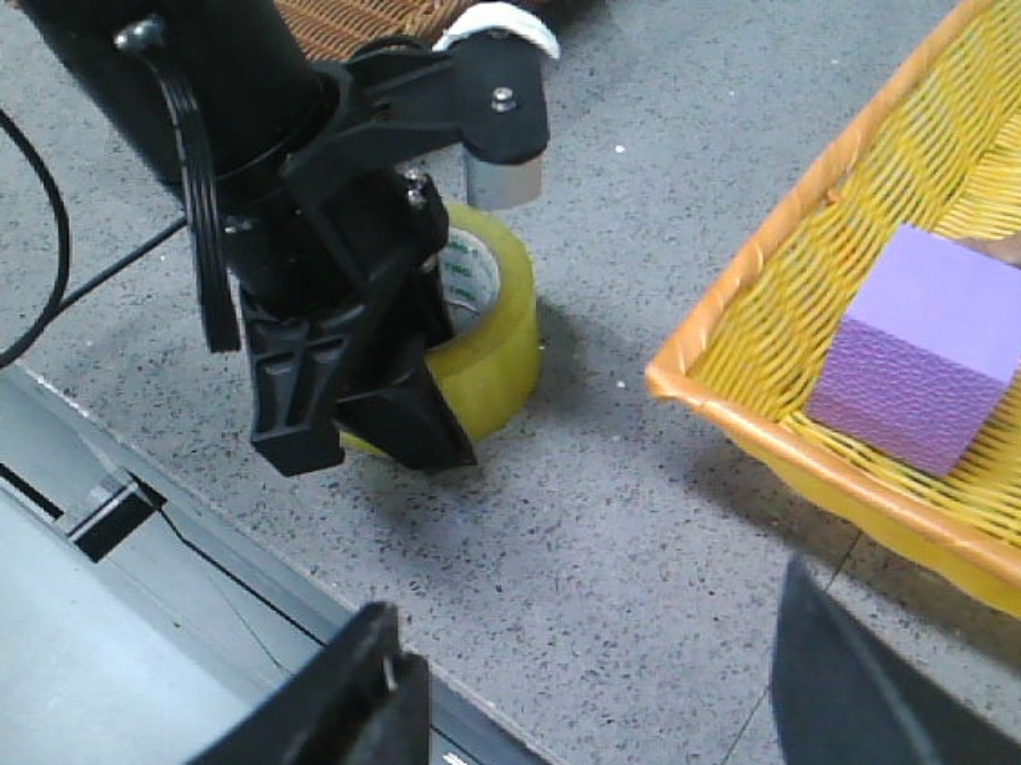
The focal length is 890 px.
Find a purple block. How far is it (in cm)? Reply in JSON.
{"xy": [938, 326], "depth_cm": 31.6}
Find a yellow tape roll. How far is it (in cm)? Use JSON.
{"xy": [485, 367], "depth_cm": 35.5}
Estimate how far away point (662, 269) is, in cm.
44.5
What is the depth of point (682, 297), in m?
0.43
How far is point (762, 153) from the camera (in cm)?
49.8
